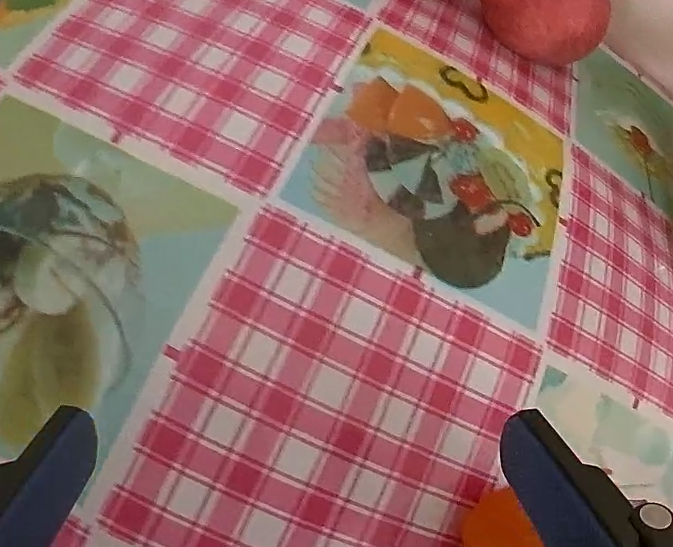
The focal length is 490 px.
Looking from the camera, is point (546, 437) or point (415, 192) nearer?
point (546, 437)

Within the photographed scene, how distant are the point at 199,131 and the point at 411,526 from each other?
0.16 meters

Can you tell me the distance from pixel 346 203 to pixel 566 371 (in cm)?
11.2

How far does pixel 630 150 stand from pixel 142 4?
28.3 cm

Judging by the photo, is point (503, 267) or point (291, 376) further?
point (503, 267)

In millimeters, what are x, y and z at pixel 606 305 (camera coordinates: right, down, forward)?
(124, 15, 201)

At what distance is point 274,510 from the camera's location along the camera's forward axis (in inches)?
5.55

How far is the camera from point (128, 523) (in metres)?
0.13

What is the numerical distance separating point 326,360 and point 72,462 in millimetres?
91

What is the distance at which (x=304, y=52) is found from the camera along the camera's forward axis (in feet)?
0.65

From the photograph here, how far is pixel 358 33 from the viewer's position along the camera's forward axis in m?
0.21

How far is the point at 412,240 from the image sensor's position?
183 mm

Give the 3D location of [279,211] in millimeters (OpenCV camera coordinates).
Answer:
(-20, -22, 172)

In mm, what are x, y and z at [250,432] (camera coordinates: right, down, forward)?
(-26, 50, 147)

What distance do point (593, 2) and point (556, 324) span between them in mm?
175

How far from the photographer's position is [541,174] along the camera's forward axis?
0.22m

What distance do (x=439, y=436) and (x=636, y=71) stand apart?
30.8 centimetres

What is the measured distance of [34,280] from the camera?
0.14m

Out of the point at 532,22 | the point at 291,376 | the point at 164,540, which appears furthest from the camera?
the point at 532,22

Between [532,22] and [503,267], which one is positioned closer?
[503,267]

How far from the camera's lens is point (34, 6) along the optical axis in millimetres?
173

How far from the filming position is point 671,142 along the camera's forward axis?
28.1 cm

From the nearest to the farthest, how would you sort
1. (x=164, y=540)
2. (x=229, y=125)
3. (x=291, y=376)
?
(x=164, y=540) < (x=291, y=376) < (x=229, y=125)
